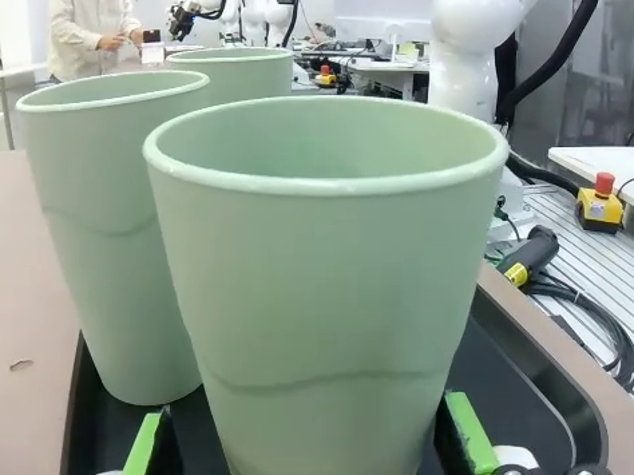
> From this vantage point, how far off is the spot at pixel column 257, row 407? (in cm)
11.2
> From this vantage point, how far off is the spot at pixel column 490, row 430? (in cm)
22.4
> From this vantage point, how far off is the spot at pixel column 361, row 244? (in cm)
8.5
> From this vantage point, how far off is the spot at pixel column 30, row 418? (in cm)
21.9
> From this vantage point, how far off is the spot at pixel column 121, row 369? (in cm)
21.7
> From this vantage point, how far off is the spot at pixel column 538, row 344? (in cm)
26.7
